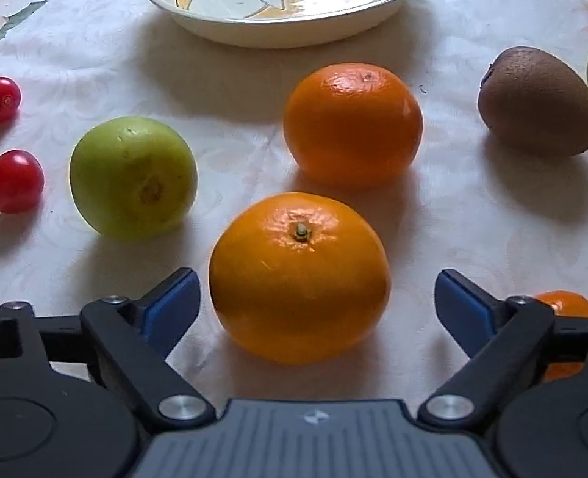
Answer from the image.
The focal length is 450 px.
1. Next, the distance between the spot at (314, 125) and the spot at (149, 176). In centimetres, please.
6.7cm
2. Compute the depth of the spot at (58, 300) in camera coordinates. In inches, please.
7.0in
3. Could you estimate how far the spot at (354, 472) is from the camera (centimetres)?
5.0cm
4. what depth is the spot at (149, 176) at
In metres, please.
0.162m
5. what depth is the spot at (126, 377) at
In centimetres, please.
6.9cm
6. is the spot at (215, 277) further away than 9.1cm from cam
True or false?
true
